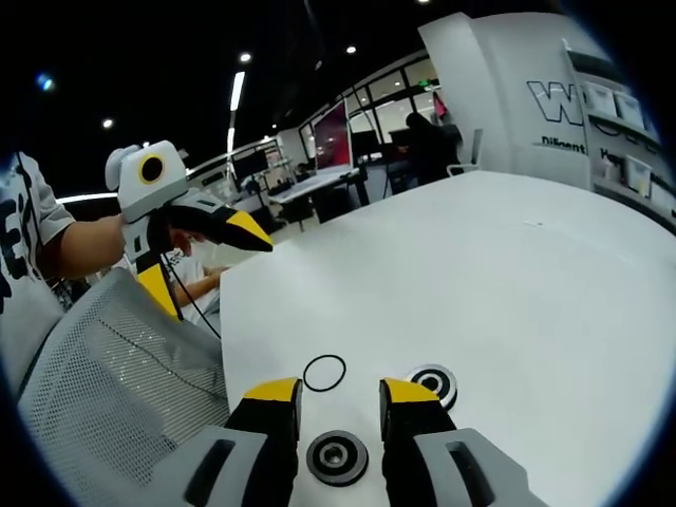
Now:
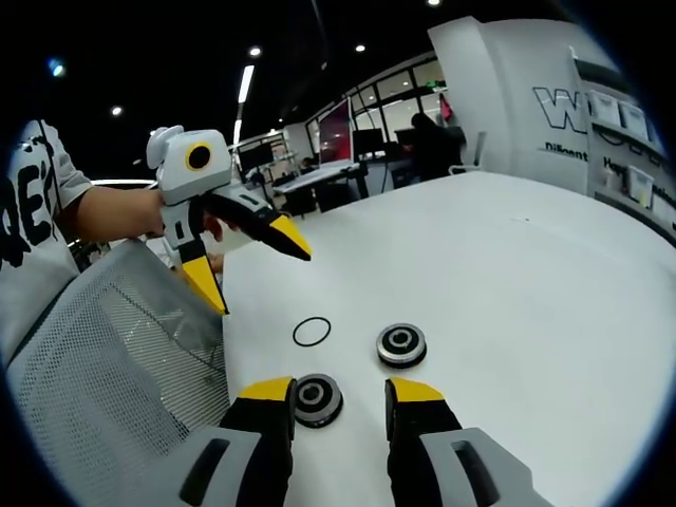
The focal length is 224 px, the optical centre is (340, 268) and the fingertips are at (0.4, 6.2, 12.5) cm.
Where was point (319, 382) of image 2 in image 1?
[341, 442]
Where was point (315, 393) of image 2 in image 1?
[338, 457]
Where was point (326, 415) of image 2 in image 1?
[350, 477]
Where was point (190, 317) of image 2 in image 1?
[187, 349]
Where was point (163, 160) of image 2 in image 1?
[119, 178]
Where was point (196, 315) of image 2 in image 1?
[193, 346]
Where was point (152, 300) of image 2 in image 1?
[146, 335]
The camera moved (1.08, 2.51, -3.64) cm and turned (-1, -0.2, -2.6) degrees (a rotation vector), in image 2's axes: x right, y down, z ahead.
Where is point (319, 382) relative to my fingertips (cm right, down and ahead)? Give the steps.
Match in image 1: (341, 442)
Lens distortion: too large to triangulate
Depth ~ 15.6 cm
Right of the camera ~ -1.6 cm
Down from the camera ~ 8.8 cm
Offset = (right, down, depth) - fingertips = (-1.6, 8.8, 15.6) - (0.4, 6.2, 12.5) = (-2.0, 2.6, 3.1) cm
Between the fingers? no
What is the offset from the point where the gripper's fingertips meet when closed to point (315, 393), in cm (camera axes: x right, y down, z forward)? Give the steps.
Match in image 1: (338, 457)
Lens distortion: too large to triangulate
Depth ~ 14.7 cm
Right of the camera ~ -1.9 cm
Down from the camera ~ 9.3 cm
Offset = (right, down, depth) - fingertips = (-1.9, 9.3, 14.7) - (0.4, 6.2, 12.5) = (-2.3, 3.1, 2.2) cm
Between the fingers? no
